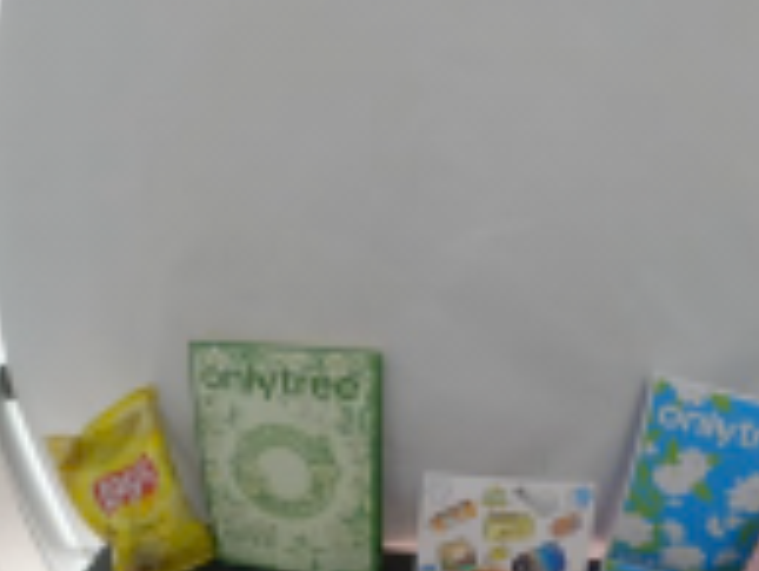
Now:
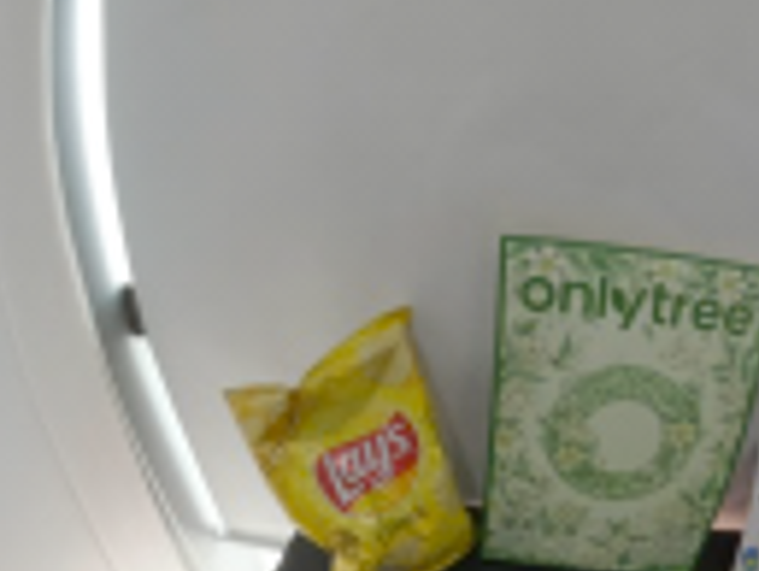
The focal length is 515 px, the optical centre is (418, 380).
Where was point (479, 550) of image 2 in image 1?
[217, 555]
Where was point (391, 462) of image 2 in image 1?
[140, 486]
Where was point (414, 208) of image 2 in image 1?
[147, 323]
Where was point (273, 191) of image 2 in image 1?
[75, 310]
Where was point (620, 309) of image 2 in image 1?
[262, 385]
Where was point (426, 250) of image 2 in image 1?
[157, 349]
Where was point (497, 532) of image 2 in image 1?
[224, 541]
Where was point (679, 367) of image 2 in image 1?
[310, 424]
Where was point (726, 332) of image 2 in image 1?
[339, 398]
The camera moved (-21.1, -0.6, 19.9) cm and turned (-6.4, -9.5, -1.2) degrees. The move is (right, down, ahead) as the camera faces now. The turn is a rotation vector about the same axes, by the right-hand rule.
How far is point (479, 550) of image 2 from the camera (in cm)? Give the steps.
In image 1: (217, 555)
Lens distortion: too large to triangulate
Depth ≈ 46.1 cm
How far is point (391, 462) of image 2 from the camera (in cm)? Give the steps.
In image 1: (140, 486)
Lens distortion: too large to triangulate
Depth ≈ 38.1 cm
